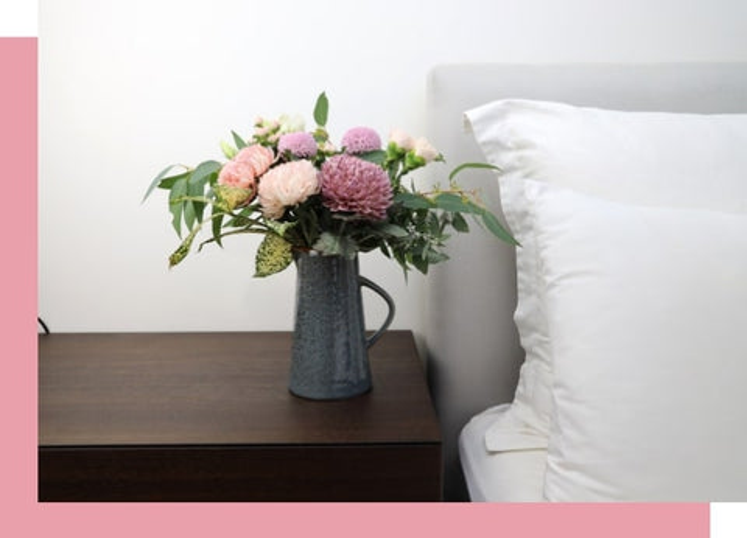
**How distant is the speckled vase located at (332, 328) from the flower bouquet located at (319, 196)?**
Approximately 0.2 meters

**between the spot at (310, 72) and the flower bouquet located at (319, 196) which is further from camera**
The spot at (310, 72)

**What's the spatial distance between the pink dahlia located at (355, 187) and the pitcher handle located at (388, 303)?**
Approximately 0.3 meters

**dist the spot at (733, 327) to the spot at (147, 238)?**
Approximately 1.0 meters

